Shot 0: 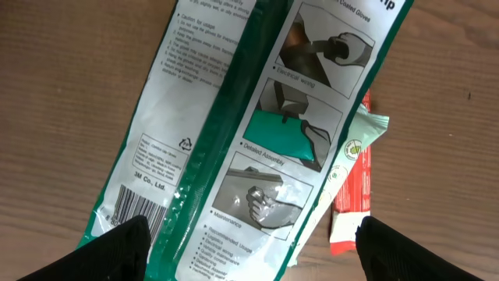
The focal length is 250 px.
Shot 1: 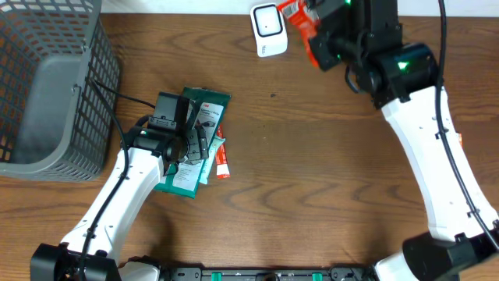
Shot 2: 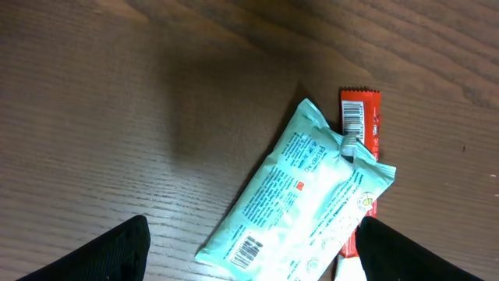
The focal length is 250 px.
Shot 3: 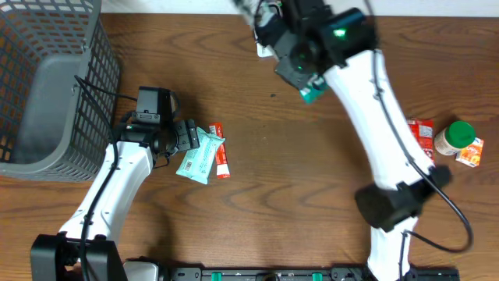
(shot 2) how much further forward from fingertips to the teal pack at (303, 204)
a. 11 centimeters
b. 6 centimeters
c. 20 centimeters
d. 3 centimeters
b. 6 centimeters
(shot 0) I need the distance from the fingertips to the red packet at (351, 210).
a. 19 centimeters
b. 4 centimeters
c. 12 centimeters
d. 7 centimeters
c. 12 centimeters
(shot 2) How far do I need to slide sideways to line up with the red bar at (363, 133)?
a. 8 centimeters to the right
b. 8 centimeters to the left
a. 8 centimeters to the right
